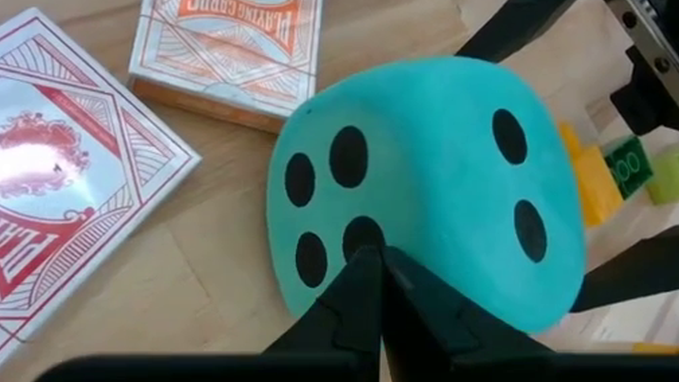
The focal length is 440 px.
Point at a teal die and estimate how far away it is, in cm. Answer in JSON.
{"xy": [420, 166], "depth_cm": 10.3}
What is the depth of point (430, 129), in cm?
10.5
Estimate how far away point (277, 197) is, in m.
0.148
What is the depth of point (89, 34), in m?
0.152
